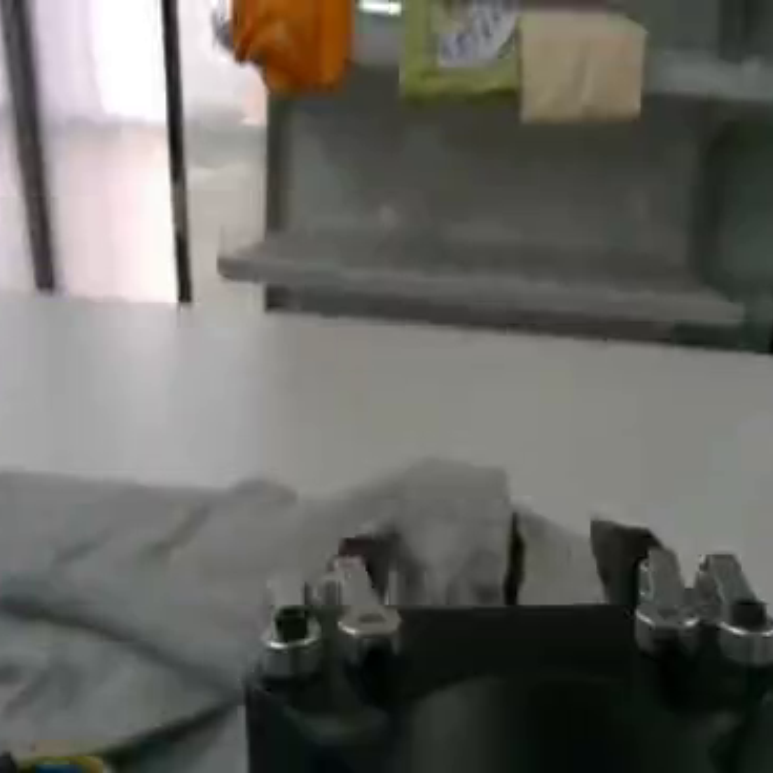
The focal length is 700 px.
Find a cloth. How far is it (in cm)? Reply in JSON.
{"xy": [582, 47], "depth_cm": 106.3}
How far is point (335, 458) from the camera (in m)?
0.39
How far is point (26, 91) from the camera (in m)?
1.68
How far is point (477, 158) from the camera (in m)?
1.47
